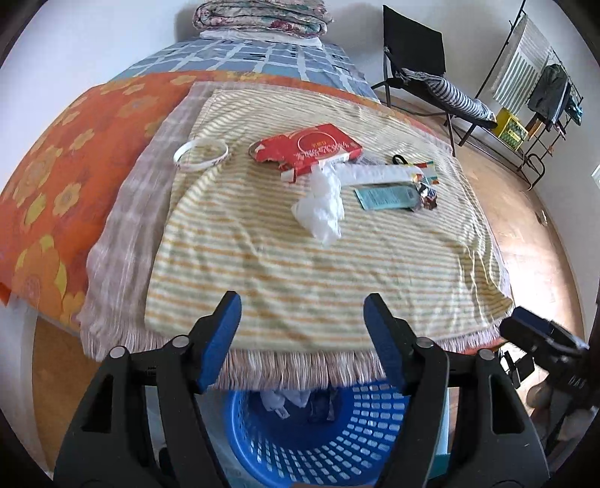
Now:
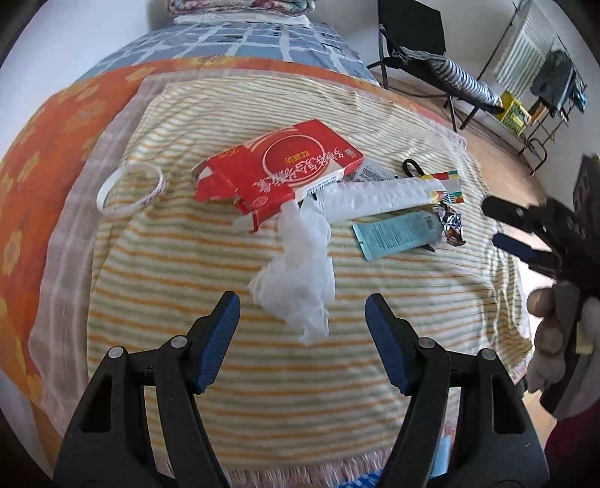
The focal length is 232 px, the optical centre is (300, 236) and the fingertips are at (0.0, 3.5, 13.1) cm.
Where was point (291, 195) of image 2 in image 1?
[317, 162]
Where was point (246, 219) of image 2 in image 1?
[289, 172]
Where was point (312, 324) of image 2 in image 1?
[330, 228]
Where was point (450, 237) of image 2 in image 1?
[426, 203]
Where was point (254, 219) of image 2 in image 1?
[294, 173]
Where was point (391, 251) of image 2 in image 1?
[382, 207]
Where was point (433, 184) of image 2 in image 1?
[413, 169]
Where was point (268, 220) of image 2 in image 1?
[302, 176]
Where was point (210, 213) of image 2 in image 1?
[262, 172]
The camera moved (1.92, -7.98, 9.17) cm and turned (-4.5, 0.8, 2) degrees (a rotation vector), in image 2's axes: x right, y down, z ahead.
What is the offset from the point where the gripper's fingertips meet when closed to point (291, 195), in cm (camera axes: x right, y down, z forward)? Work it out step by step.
Same point in image 1: (317, 162)
Lens distortion: small
Corrected for the turn = (317, 162) rotated by (4.5, -0.8, -2) degrees = (311, 141)
Parallax in y = 141 - 195 = -54 px
Pixels from centre = 141 - 236 = -95 px
Depth = (focal length * move down - pixels from centre * move ahead) / parallax = (232 * (-7.98) - (-95) * 9.17) / (-54) = (-1851.36 - (-871.15)) / (-54) = -980.21 / (-54) = 18.2 cm
Right of the camera = (x - centre x) * depth / focal length = (291 - 300) * 18.2 / 232 = -0.7 cm
Down from the camera = (y - centre y) * depth / focal length = (195 - 236) * 18.2 / 232 = -3.2 cm
From the fingertips = (right, down, depth) - fingertips = (-0.7, -3.2, 18.2) - (0.0, 3.5, 13.1) = (-0.7, -6.7, 5.1) cm
If I closed now, would that point be between the fingertips? no
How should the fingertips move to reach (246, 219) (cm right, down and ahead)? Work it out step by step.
Same point in image 1: (289, 172)
Lens distortion: small
Corrected for the turn = (289, 172) rotated by (4.5, -0.8, -2) degrees = (283, 152)
Parallax in y = 152 - 219 = -67 px
Pixels from centre = 152 - 236 = -84 px
Depth = (focal length * move down - pixels from centre * move ahead) / parallax = (232 * (-7.98) - (-84) * 9.17) / (-67) = (-1851.36 - (-770.28)) / (-67) = -1081.08 / (-67) = 16.1 cm
Right of the camera = (x - centre x) * depth / focal length = (246 - 300) * 16.1 / 232 = -3.7 cm
Down from the camera = (y - centre y) * depth / focal length = (219 - 236) * 16.1 / 232 = -1.2 cm
From the fingertips = (right, down, depth) - fingertips = (-3.7, -1.2, 16.1) - (0.0, 3.5, 13.1) = (-3.7, -4.7, 3.0) cm
If I closed now, would that point be between the fingertips? no
